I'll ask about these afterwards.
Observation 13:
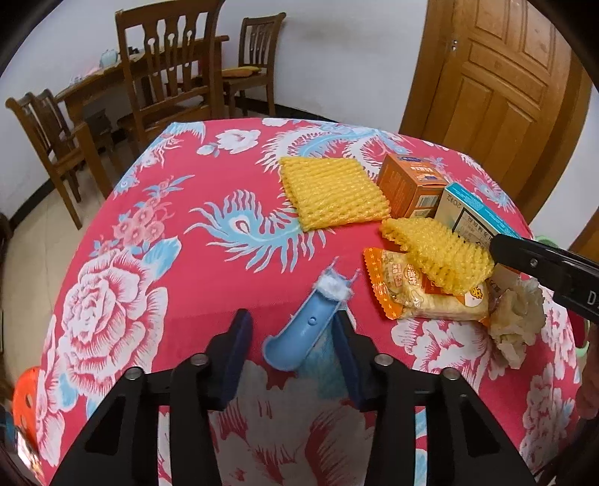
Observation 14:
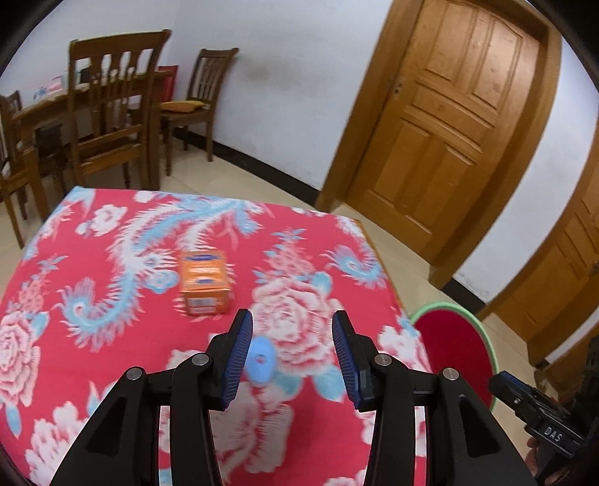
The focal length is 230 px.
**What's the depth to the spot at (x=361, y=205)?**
about 155.8 cm

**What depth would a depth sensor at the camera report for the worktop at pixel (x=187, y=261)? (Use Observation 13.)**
about 15.0 cm

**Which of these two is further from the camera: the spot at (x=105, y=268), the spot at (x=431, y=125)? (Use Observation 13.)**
the spot at (x=431, y=125)

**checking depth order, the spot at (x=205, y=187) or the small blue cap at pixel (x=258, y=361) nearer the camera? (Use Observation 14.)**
the small blue cap at pixel (x=258, y=361)

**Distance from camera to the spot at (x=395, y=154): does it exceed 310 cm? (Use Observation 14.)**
no

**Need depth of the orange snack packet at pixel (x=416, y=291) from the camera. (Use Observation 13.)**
about 12.3 cm

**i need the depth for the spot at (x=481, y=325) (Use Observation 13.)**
about 12.9 cm

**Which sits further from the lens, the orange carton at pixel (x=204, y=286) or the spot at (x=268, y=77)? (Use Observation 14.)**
the spot at (x=268, y=77)

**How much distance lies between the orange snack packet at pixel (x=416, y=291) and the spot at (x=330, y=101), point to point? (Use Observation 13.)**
about 157.9 cm

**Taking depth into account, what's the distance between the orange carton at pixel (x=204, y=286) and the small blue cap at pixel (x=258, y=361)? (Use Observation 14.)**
about 8.3 cm

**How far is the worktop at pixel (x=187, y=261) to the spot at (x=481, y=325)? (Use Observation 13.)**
about 22.5 cm

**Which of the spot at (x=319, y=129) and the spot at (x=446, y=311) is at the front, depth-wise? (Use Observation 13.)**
the spot at (x=446, y=311)

